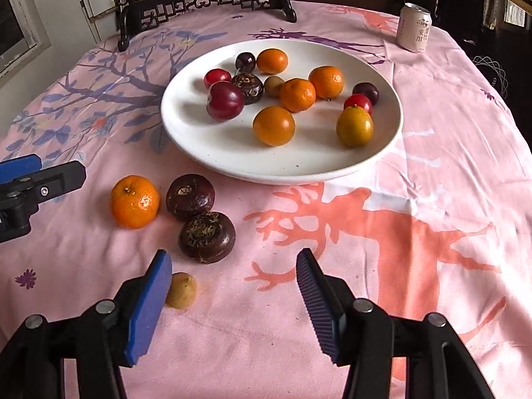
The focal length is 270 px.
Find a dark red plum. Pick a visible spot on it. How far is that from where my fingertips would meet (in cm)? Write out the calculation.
Where the fingertips would meet: pixel (238, 260), depth ≈ 12.9 cm
Dark red plum: pixel (224, 101), depth ≈ 24.4 cm
Forward = object depth − fingertip depth = 24.4 − 12.9 = 11.5 cm
Right of the fingertips ≈ -1.2 cm
Down from the fingertips ≈ -11.9 cm
Straight-line distance = √(forward² + right² + down²) = √(11.5² + (-1.2)² + (-11.9)²) = 16.6 cm
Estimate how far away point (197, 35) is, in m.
0.445
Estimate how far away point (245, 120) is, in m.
0.272
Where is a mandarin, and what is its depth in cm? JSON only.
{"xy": [134, 202], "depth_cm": 19.6}
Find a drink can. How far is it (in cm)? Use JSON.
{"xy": [416, 27], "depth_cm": 33.1}
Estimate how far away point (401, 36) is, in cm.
37.2
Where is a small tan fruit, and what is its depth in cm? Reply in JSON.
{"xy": [181, 289], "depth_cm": 16.2}
